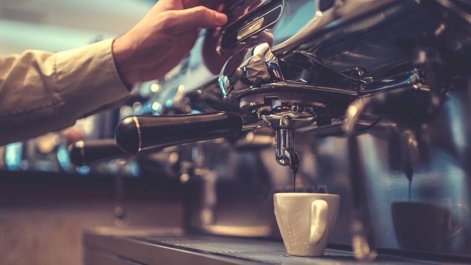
Operator: Estimate the camera's range to the shirt cuff at <89, 79>.
Robot: 33.4 in
Operator: Estimate the camera's range to the cup handle at <318, 220>.
Robot: 25.2 in
Operator: Estimate the camera's range to the white espresso cup at <305, 221>.
Robot: 25.7 in
Operator: Estimate the camera's range to point <246, 204>.
Robot: 40.4 in
